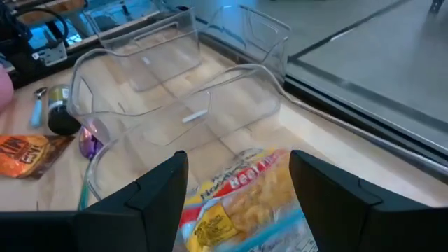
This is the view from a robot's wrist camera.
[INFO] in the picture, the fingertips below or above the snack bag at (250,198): above
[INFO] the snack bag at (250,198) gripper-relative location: 0.9 cm right, then 5.2 cm down, then 3.9 cm forward
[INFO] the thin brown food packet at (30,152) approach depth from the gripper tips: 20.1 cm
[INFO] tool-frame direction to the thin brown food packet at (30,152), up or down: down
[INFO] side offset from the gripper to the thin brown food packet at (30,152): 29.5 cm left
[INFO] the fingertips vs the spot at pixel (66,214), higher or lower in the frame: higher
